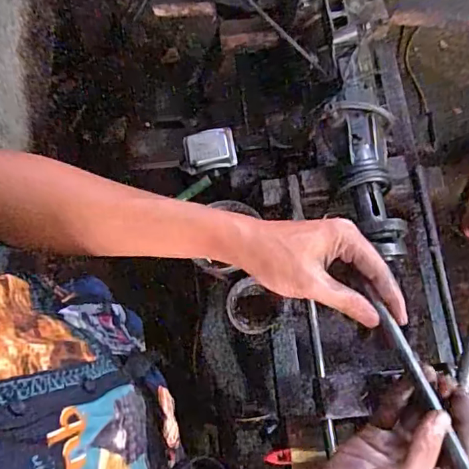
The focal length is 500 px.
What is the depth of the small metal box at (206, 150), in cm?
86.6
